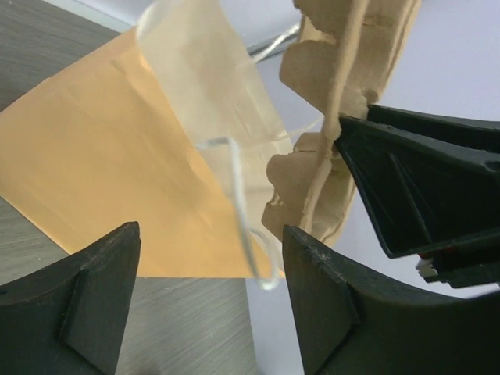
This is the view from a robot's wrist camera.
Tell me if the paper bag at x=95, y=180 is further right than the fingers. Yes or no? No.
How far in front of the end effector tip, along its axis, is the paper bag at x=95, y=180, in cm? That'd be 9.6 cm.
